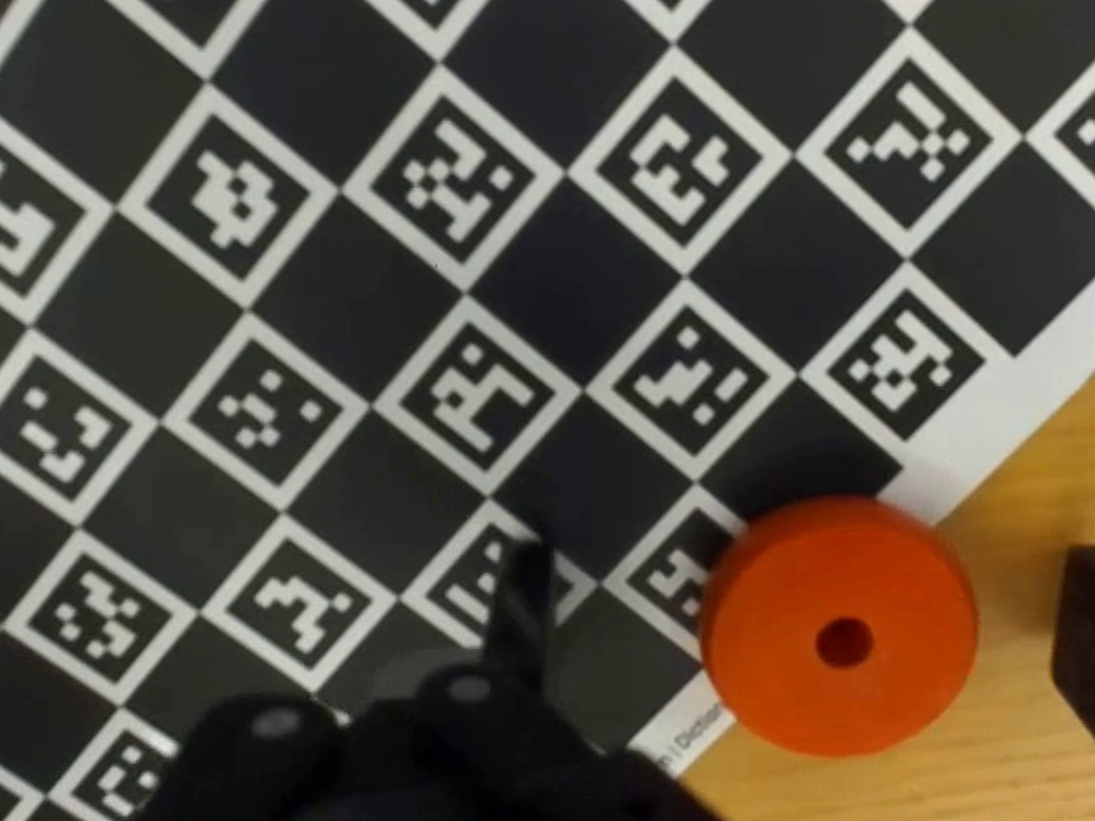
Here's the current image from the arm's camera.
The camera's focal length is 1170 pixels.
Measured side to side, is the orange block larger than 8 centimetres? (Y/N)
N
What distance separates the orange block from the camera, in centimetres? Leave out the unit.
15.6
